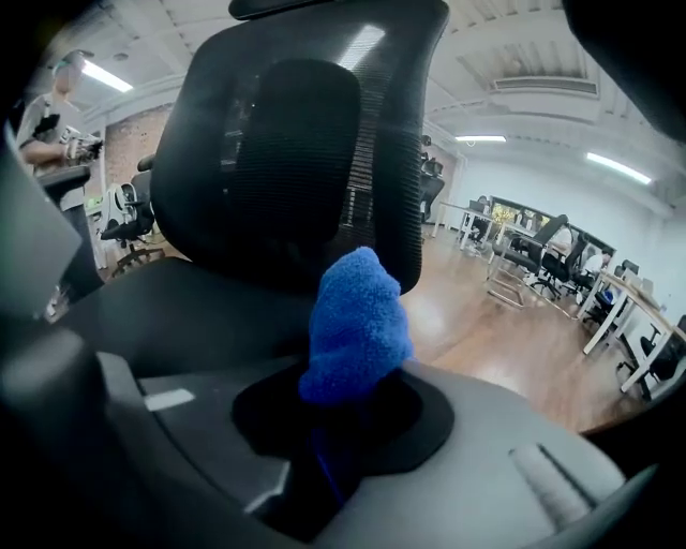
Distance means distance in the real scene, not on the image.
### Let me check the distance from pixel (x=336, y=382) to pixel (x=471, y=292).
Approximately 1.78 m.

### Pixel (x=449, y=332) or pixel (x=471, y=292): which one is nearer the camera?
Pixel (x=449, y=332).

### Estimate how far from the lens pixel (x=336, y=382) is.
Approximately 0.07 m.

